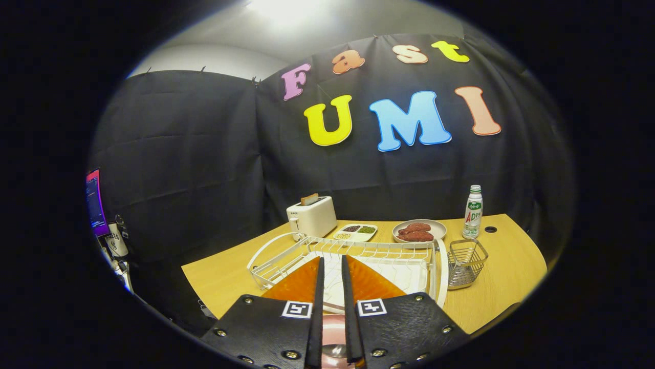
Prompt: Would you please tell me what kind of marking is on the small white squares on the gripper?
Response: Black-and-white square marker patterns.

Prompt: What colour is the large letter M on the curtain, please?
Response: The letter M is blue.

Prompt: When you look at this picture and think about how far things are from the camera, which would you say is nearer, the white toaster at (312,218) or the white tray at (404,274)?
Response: The white tray.

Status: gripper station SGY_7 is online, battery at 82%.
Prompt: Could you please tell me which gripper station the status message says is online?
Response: The station reported online is SGY_7.

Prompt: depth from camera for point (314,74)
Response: 0.835 metres.

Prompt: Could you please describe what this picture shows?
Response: A gripper with two fingers is held before a wooden table with a toaster, a wire rack, a plate of reddish-brown items and a bottle, with colourful letters on a black curtain behind.

